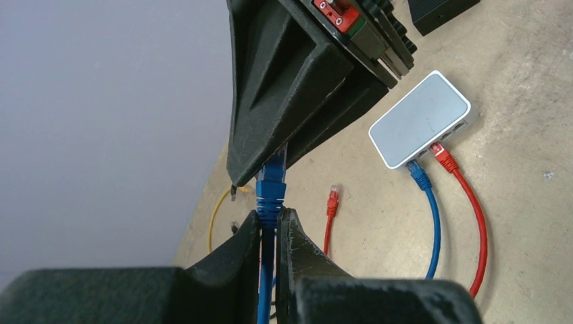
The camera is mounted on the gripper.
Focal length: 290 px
**What's the distance between the surface at (183,111) and the surface at (326,63) (inches)? Number only.**
24.7

**What's the distance between the surface at (343,163) and the surface at (446,240) (inches)? Number only.**
6.7

**What's the distance between the surface at (146,150) and the surface at (331,132) (inches)? Number only.**
24.3

**Along the viewing direction, how far away is the surface at (446,240) (inches)? Number only.**
11.1

**Which has the larger depth value, the surface at (455,266) or the surface at (331,132)?**
surface at (455,266)

